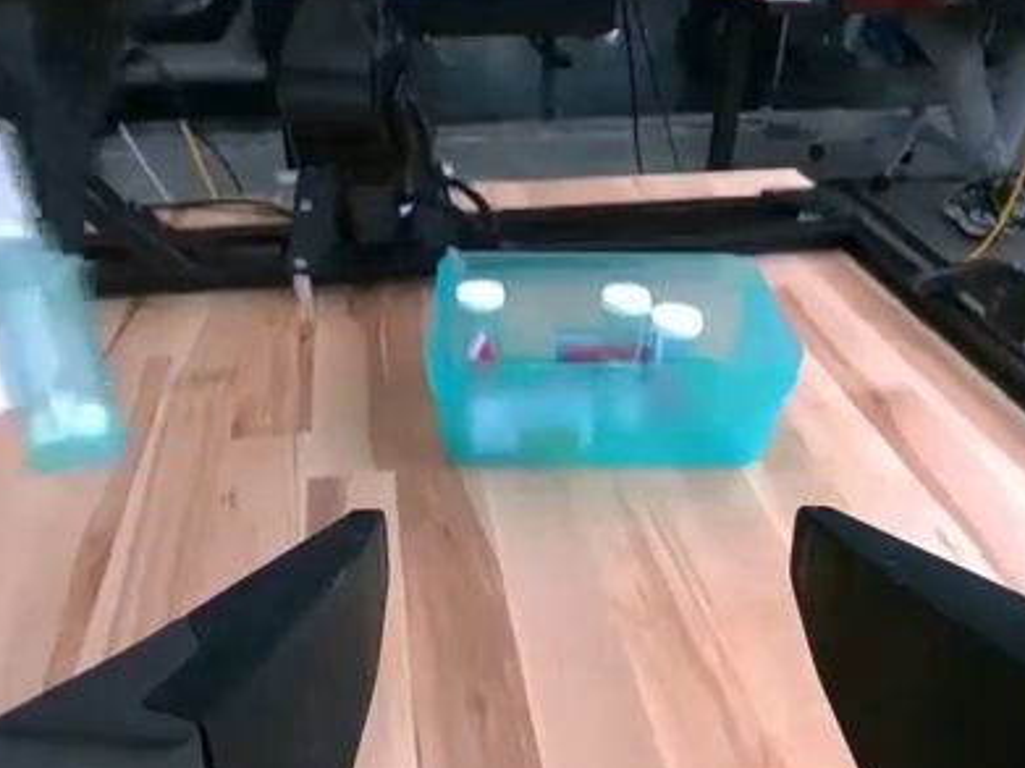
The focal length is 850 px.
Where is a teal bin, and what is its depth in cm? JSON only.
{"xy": [570, 381], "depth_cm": 40.2}
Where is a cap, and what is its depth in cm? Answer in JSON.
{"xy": [483, 294], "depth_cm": 45.8}
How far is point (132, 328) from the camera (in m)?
0.54
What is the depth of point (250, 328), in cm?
54.3
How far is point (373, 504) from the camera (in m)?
0.41
